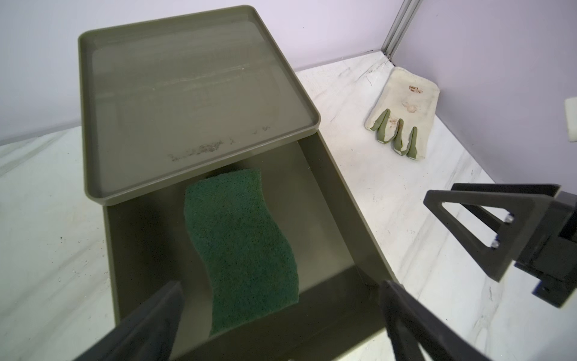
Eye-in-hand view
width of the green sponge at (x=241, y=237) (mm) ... 70
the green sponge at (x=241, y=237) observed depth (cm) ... 17
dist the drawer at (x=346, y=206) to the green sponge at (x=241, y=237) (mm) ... 99
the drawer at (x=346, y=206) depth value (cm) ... 19
